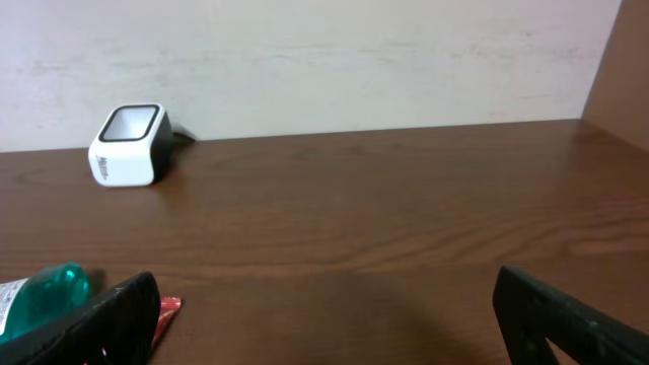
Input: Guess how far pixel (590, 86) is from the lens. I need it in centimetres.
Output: Its depth is about 59.5 centimetres.
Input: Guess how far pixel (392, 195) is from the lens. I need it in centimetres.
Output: Its depth is about 43.4 centimetres.
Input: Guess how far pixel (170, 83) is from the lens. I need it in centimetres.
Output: Its depth is about 54.4 centimetres.
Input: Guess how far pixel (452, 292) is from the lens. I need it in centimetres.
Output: Its depth is about 29.6 centimetres.
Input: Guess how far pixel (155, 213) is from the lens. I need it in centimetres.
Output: Its depth is about 41.5 centimetres.
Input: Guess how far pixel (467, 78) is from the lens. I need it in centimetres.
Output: Its depth is about 57.3 centimetres.
